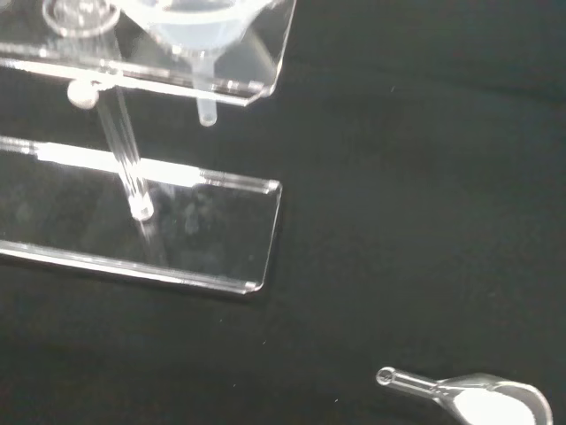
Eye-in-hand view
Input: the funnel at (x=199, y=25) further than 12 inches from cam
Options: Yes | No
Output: No
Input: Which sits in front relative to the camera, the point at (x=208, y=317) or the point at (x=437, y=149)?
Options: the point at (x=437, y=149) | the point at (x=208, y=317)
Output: the point at (x=208, y=317)
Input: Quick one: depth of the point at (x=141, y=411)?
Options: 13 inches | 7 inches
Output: 13 inches
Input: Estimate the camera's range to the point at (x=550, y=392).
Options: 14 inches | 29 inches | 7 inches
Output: 14 inches
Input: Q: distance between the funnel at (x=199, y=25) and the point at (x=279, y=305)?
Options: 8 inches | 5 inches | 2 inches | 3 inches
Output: 8 inches
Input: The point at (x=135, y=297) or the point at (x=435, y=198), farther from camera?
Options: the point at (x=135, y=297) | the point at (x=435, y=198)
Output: the point at (x=435, y=198)
